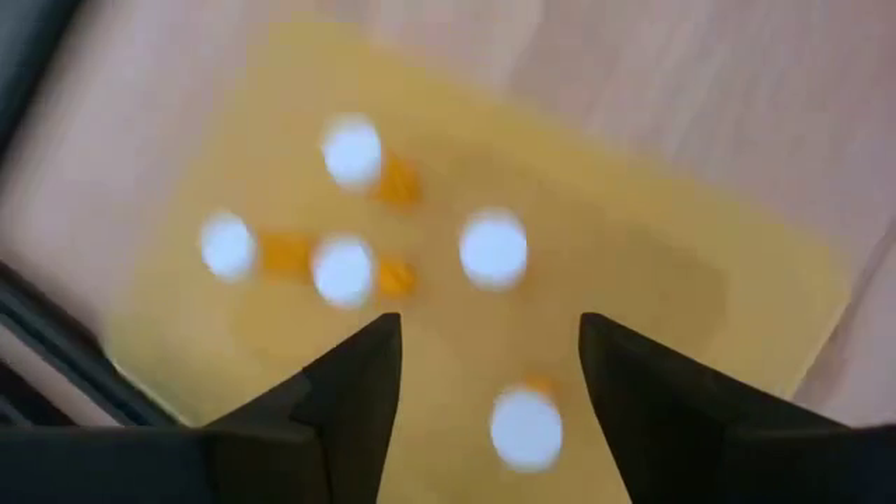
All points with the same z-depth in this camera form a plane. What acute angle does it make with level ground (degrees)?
13
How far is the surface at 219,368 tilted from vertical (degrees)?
90
